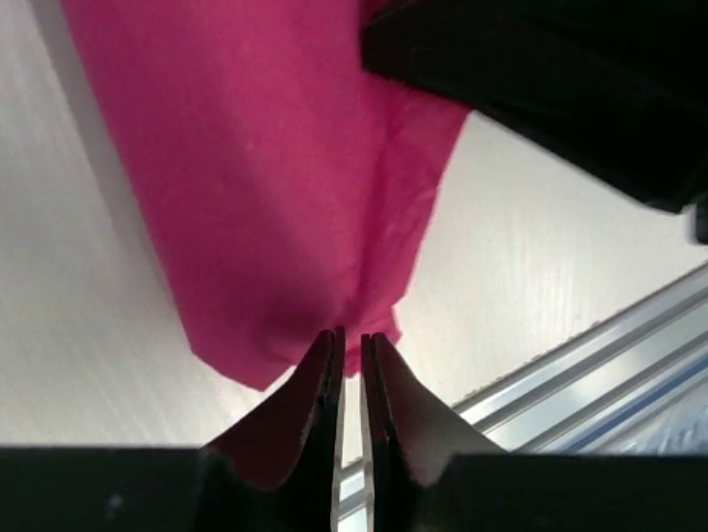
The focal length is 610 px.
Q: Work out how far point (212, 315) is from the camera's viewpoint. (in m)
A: around 0.147 m
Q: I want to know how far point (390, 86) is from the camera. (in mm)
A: around 151 mm
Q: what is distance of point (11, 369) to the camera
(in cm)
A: around 14.7 cm
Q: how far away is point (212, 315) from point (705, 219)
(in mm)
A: around 110 mm
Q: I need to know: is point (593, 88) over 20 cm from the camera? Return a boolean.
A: false
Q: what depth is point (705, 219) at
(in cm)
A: around 11.7 cm
